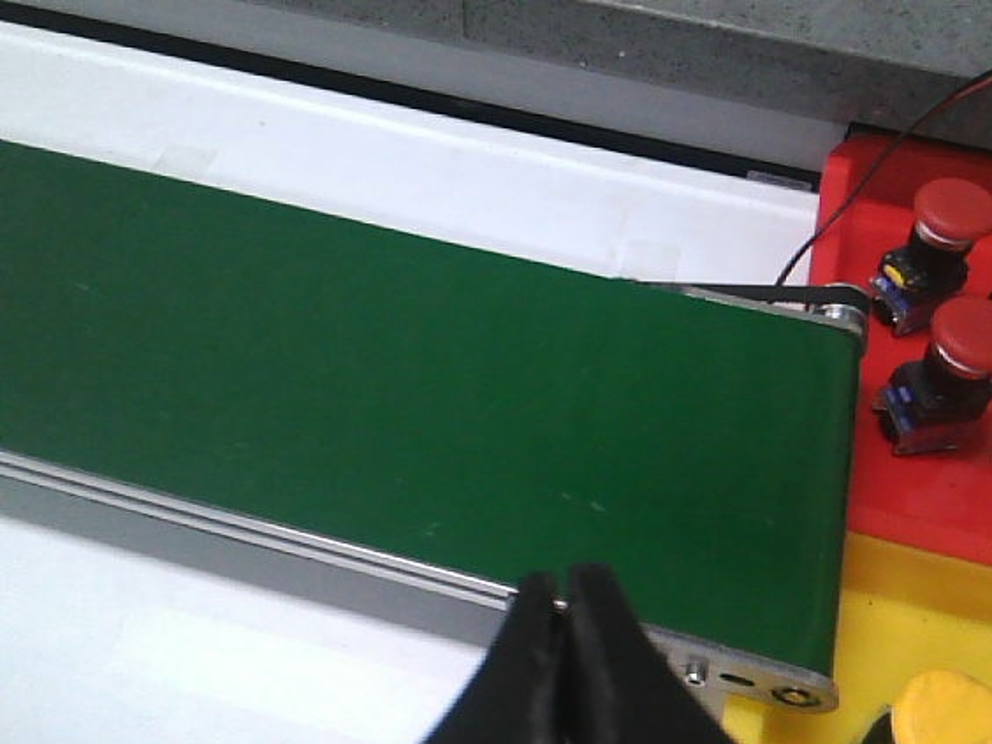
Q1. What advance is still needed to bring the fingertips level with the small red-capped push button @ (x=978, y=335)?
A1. 24.8 cm

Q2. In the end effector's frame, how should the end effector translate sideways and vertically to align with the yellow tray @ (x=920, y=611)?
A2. 14.9 cm right, then 14.1 cm down

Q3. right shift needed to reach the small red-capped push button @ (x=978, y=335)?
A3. yes

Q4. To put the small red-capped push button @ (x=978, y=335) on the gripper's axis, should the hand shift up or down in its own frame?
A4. down

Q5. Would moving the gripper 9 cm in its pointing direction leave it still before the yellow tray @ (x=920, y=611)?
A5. yes

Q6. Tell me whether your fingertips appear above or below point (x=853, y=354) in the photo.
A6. below

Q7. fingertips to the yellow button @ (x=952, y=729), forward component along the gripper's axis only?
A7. 11.7 cm

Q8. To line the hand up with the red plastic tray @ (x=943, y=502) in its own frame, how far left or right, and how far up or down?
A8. 17.1 cm right, then 11.1 cm down

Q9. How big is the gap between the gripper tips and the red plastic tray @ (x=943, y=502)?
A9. 33.1 cm

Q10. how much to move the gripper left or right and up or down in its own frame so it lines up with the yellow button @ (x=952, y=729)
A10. 11.6 cm right, then 11.5 cm down

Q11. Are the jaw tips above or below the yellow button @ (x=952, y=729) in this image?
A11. above

